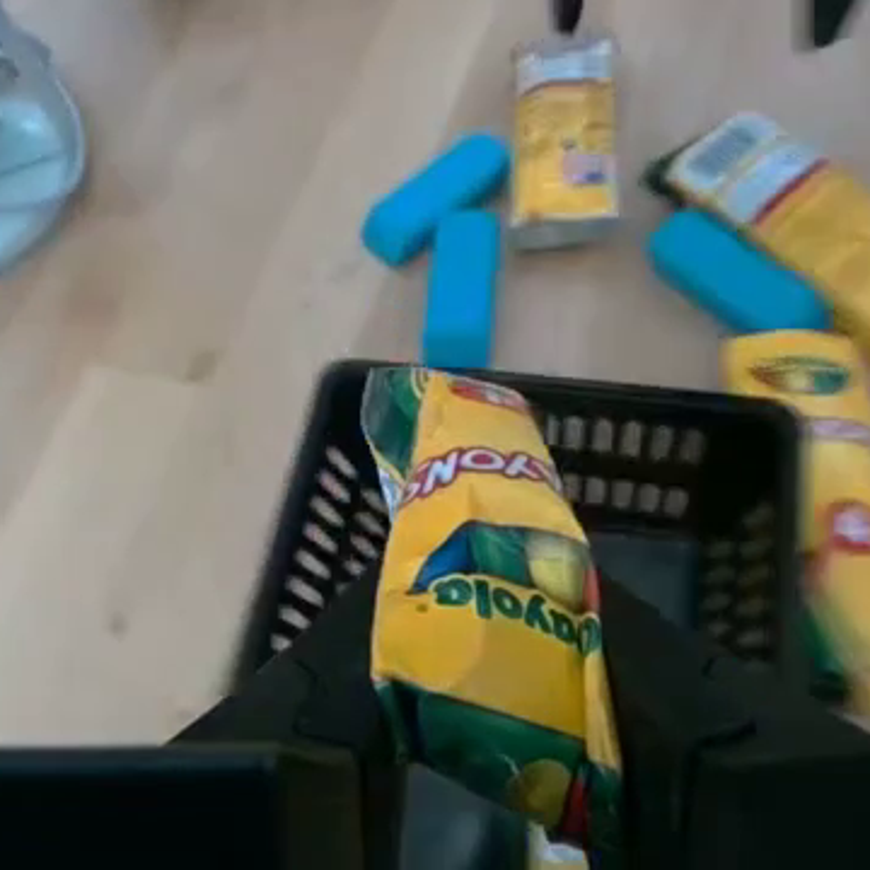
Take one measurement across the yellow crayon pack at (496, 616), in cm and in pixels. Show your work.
Actual size ~ 2.4 cm
Edge pixels: (372, 632), (598, 604)
Apparent size = sqrt((598 - 372)**2 + (632 - 604)**2) = 228 px
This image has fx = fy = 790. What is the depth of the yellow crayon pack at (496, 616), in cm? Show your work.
Distance from the camera = focal length * actual size / apparent size = 790 * 2.4 / 228 = 8.3 cm
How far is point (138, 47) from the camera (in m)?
0.373
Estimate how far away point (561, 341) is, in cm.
25.8
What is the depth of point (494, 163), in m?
0.284
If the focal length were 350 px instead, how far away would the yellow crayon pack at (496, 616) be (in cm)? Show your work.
Distance from the camera = focal length * actual size / apparent size = 350 * 2.4 / 228 = 3.7 cm
